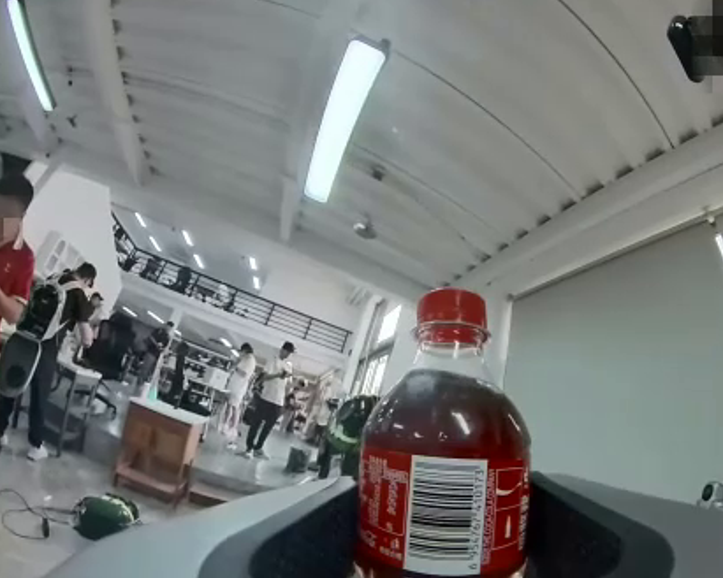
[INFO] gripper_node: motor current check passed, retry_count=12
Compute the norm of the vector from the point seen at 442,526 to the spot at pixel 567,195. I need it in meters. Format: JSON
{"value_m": 2.19}
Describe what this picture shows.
A red-capped bottle of dark drink is held close to the camera in a large, bright workshop-like room with several people and a railed upper level in the background.
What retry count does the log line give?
12 retries
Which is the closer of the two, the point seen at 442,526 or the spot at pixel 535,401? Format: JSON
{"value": "point seen at 442,526"}
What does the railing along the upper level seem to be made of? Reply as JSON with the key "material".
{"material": "metal"}
